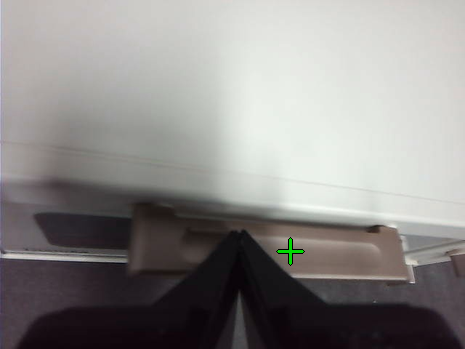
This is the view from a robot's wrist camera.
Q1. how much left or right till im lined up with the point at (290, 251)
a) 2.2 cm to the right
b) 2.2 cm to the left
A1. a)

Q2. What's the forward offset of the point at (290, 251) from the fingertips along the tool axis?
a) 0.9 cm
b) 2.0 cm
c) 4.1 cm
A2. b)

